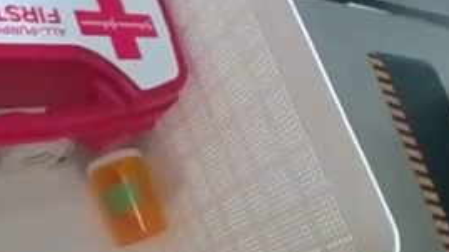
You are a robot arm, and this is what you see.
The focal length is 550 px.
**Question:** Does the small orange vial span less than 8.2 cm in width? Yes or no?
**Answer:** Yes.

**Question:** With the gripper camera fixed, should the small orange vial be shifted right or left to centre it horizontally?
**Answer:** right

